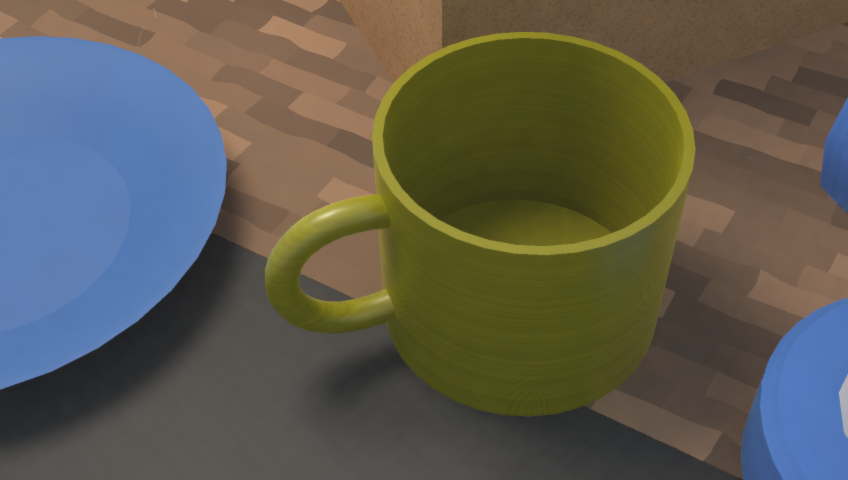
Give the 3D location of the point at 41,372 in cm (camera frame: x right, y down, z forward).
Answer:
(-11.3, 3.9, 32.8)

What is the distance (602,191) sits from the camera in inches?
14.78

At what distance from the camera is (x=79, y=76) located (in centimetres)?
42.5

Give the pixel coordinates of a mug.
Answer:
(516, 180)

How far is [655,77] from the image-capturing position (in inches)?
12.90

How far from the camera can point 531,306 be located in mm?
300

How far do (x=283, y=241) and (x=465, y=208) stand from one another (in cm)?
10.1

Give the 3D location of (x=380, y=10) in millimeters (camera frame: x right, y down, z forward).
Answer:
(-17, -89, 429)

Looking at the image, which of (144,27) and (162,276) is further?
(144,27)

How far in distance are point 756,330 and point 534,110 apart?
0.333 feet

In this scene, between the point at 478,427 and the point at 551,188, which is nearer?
the point at 478,427

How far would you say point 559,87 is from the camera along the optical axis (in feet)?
1.159

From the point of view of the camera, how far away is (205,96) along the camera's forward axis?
44.0 cm

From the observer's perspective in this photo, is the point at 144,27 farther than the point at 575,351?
Yes

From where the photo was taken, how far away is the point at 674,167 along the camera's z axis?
324 mm

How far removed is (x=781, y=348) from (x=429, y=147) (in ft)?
0.409

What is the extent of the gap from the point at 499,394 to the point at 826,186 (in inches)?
4.80

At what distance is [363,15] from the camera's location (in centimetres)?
45.3
